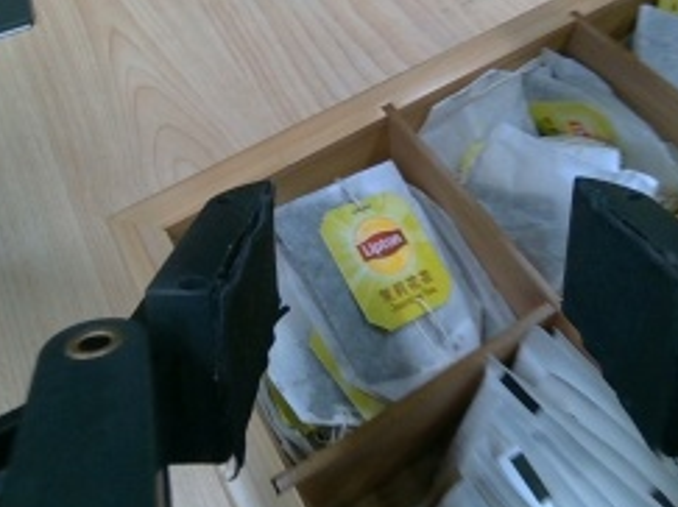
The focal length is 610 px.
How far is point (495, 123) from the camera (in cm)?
18.4
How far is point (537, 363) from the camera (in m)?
0.128
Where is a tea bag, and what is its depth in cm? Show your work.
Position in the image: (394, 316)
Opposite edges: (311, 317), (439, 248)
Apparent size = √((439 − 311)² + (317 − 248)²) = 145 px
Actual size ≈ 3.7 cm
Depth = focal length × actual size / apparent size = 610 × 3.7 / 145 = 15.6 cm
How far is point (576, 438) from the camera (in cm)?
11.9
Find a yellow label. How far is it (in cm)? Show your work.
Position in the image: (386, 254)
Opposite edges: (360, 204), (416, 316)
Apparent size = √((416 − 360)² + (316 − 204)²) = 125 px
Actual size ≈ 3.2 cm
Depth = focal length × actual size / apparent size = 610 × 3.2 / 125 = 15.6 cm
